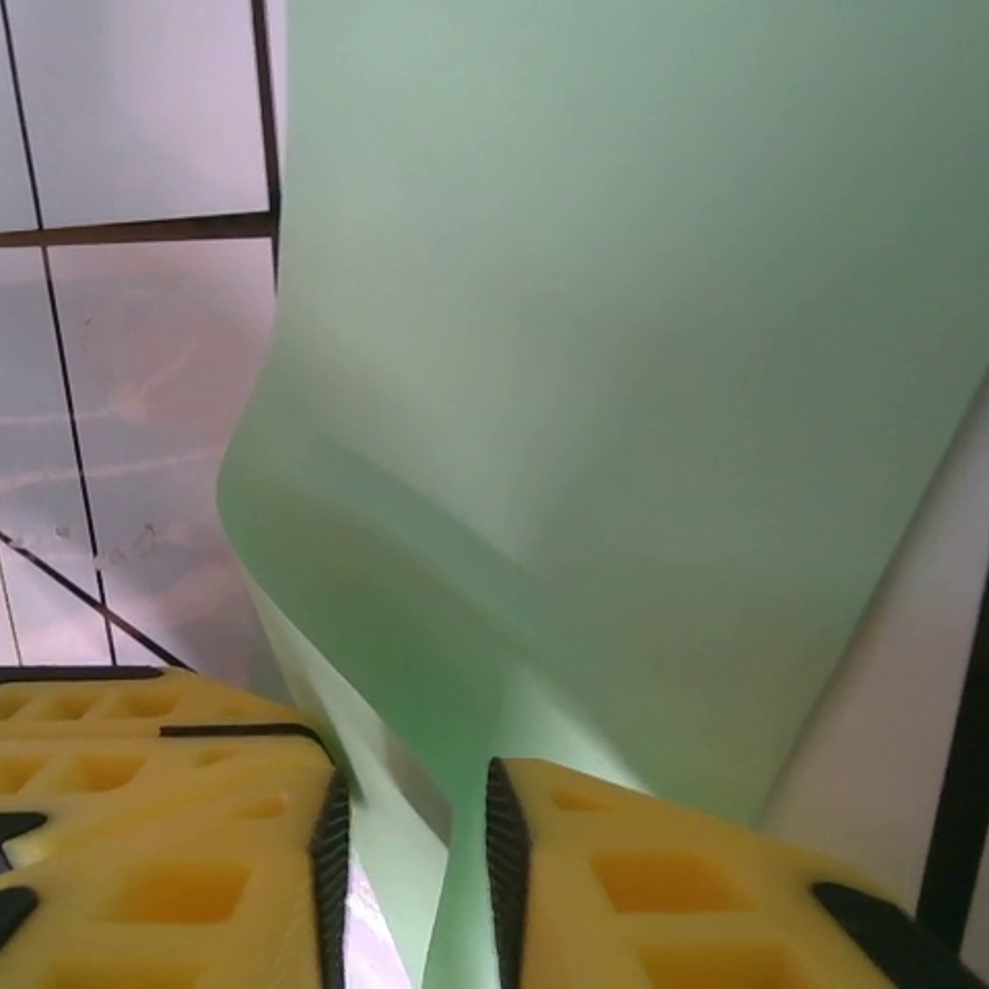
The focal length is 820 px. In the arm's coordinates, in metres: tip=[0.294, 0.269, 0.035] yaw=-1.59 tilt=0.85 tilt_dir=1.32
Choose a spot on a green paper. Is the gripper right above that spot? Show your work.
Green paper: pixel (652, 287)
Spot straight below the gripper: (551, 725)
Error right in the picture ≈ 0.013 m
Error up in the picture ≈ 0.056 m
Picture right, in the arm's axes = (cos(yaw), sin(yaw)) = (cos(-1.59), sin(-1.59)) = (-0.019, -1.000)
Picture up, in the arm's axes = (-sin(yaw), cos(yaw)) = (1.000, -0.019)
Move = error right × picture right + error up × picture up = 0.013 × (-0.019, -1.000) + 0.056 × (1.000, -0.019) = (0.056, -0.014) m
Goal = tip + move = (0.294, 0.269) + (0.056, -0.014) = (0.350, 0.255) m
Length of the move = √(0.056² + (-0.014)²) = 0.058 m
Lined up (within 0.02 m)? 0.058 ≥ 0.02, so no
